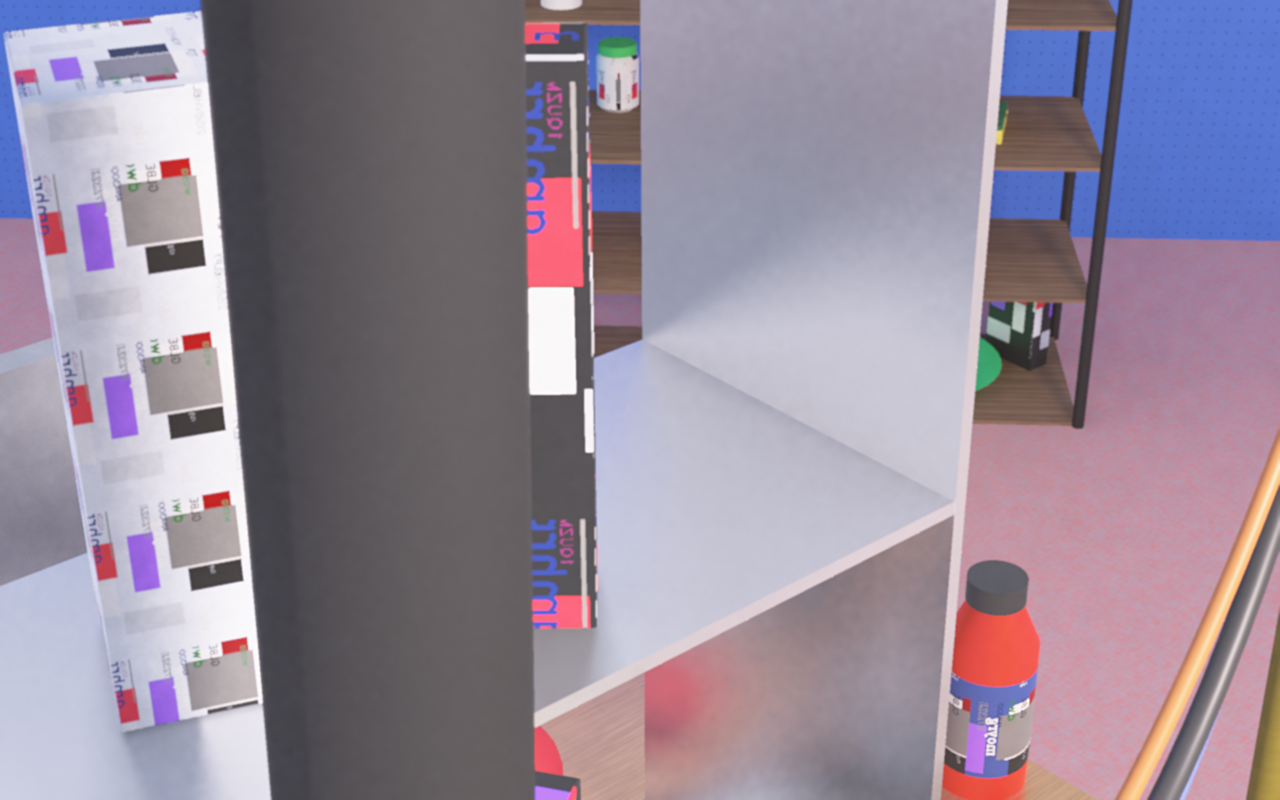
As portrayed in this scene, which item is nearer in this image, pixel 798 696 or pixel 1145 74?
pixel 798 696

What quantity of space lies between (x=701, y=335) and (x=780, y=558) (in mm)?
149

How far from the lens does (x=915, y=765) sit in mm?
804

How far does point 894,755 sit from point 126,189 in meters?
0.418

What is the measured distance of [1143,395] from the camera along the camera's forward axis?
290.9 centimetres

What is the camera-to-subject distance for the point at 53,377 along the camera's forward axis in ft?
3.374

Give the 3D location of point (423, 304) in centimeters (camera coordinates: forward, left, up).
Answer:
(40.3, 4.4, 1.9)

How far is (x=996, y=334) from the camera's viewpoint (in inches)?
117.96

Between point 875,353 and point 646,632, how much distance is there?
15.2 cm

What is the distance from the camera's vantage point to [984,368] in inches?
115.87

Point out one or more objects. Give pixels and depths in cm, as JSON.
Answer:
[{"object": "box", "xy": [143, 352], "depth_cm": 56.3}]

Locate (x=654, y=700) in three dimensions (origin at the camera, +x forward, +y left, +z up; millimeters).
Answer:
(942, -7, -142)

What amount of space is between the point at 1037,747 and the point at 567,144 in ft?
5.673

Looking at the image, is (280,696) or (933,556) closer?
(280,696)

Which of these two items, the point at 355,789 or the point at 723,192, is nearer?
the point at 355,789

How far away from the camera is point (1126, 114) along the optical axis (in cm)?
330.7

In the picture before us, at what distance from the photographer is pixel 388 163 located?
1.272 ft

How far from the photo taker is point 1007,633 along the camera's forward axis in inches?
38.05
